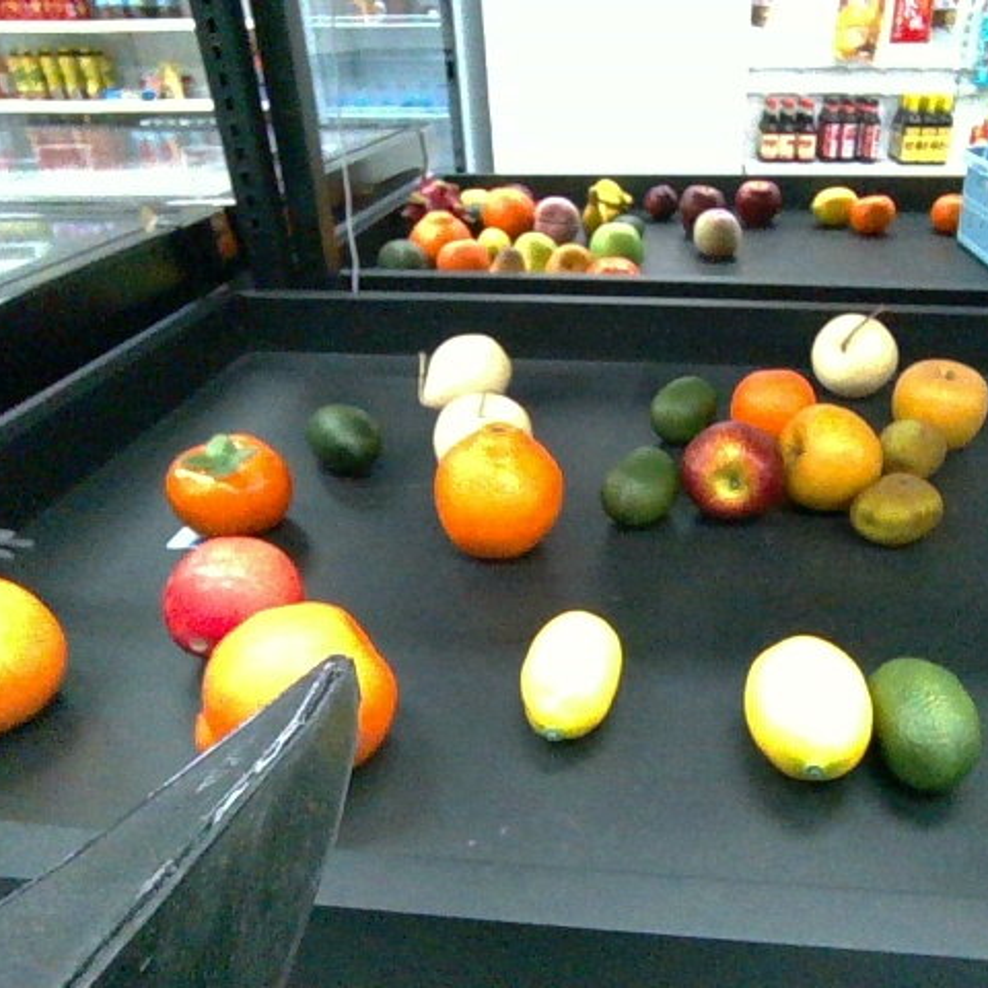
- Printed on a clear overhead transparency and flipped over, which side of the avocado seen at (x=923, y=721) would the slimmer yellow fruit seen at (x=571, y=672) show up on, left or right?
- Right
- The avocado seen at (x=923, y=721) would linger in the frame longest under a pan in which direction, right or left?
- Right
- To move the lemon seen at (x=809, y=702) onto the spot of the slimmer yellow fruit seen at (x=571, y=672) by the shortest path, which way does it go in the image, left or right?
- Left
